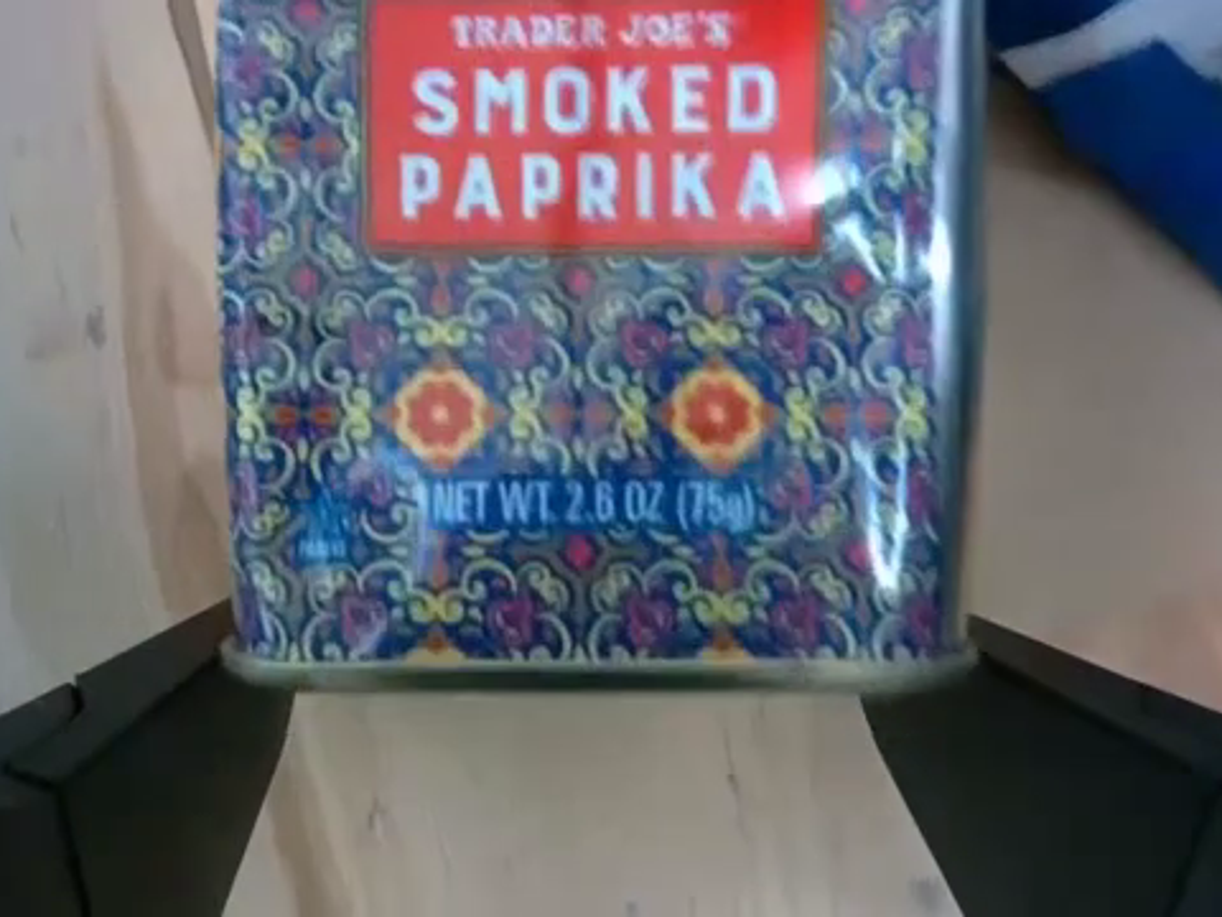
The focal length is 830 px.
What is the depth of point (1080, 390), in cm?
11.0
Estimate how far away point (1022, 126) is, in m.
0.109
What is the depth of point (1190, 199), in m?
0.095
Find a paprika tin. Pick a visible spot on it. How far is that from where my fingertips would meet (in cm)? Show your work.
Where the fingertips would meet: at (582, 611), depth ≈ 11.0 cm
Paprika tin: at (589, 332), depth ≈ 6.5 cm
Ahead = object depth - fingertip depth = 6.5 - 11.0 = -4.5 cm
Right of the fingertips ≈ -0.4 cm
Down from the fingertips ≈ -3.0 cm
Total distance = √(ahead² + right² + down²) = √((-4.5)² + (-0.4)² + (-3.0)²) = 5.4 cm
